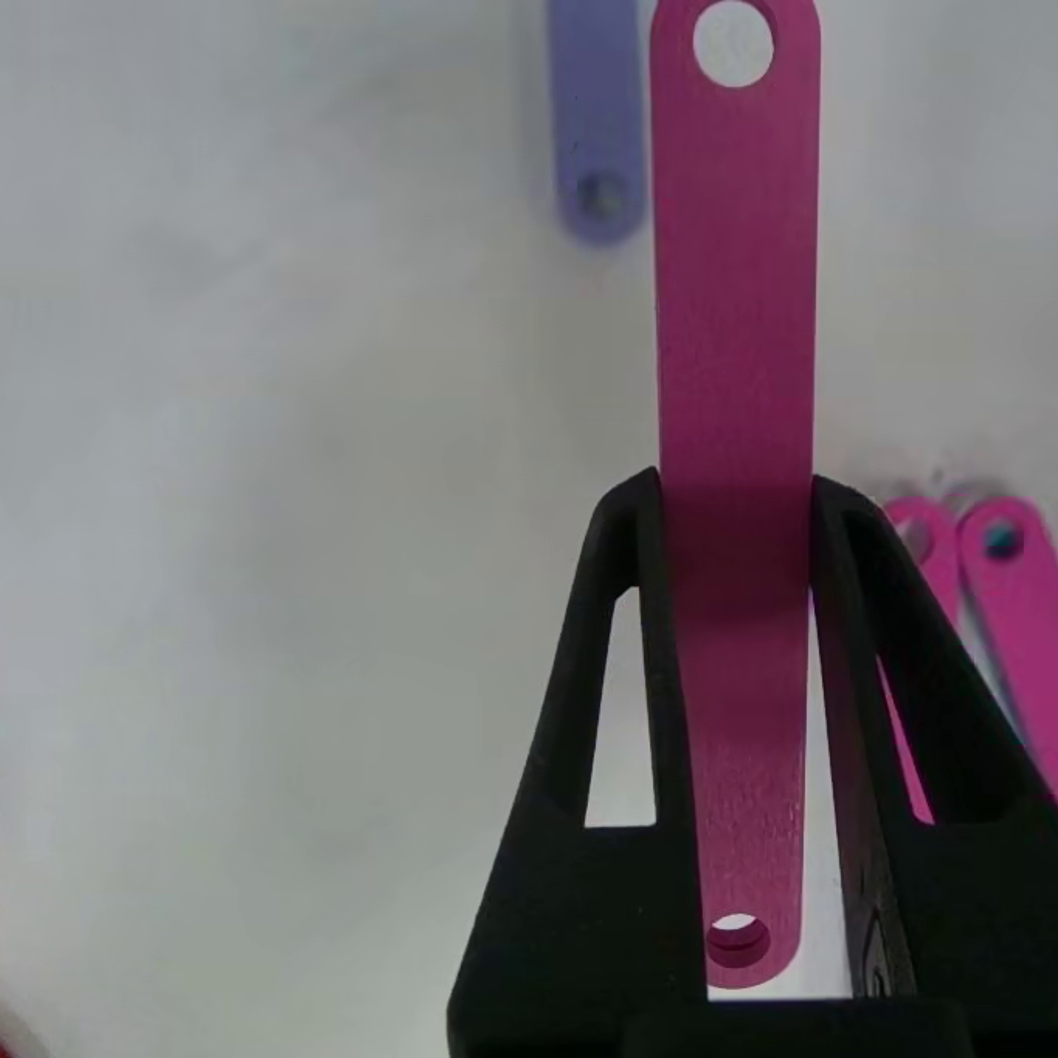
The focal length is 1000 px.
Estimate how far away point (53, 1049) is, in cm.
20.1
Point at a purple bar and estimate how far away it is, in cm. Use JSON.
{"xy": [594, 124], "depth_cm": 19.7}
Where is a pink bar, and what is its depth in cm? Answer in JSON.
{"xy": [734, 311], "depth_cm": 11.4}
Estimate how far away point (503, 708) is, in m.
0.21
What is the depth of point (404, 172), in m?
0.20
